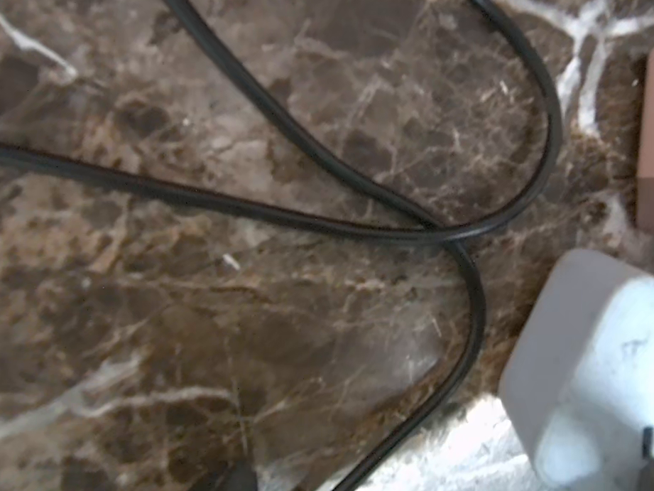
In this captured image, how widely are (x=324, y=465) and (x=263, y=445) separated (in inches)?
0.55

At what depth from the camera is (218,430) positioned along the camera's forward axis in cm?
10.6

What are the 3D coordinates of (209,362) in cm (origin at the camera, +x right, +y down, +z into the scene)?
(-2.2, 2.1, 10.4)

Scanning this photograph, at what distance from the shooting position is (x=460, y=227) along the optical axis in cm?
10.4

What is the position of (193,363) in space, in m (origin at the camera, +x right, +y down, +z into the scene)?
(-0.024, 0.021, 0.103)

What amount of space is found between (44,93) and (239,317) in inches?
1.95

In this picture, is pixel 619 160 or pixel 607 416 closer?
pixel 607 416

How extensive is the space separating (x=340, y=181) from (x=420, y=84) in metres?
0.03

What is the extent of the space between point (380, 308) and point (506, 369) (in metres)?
0.03

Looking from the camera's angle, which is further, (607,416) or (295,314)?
(295,314)

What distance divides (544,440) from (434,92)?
0.07m

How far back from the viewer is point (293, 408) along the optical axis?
10.7 centimetres

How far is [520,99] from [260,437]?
0.09m

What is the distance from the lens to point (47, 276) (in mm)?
98

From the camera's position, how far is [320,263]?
0.10m

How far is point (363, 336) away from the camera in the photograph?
0.352ft

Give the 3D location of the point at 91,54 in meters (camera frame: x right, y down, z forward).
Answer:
(-0.039, -0.032, 0.093)

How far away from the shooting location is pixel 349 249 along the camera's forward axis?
0.10m

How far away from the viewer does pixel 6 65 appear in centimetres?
9.2

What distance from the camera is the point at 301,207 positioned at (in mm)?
102

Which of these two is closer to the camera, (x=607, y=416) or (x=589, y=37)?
(x=607, y=416)
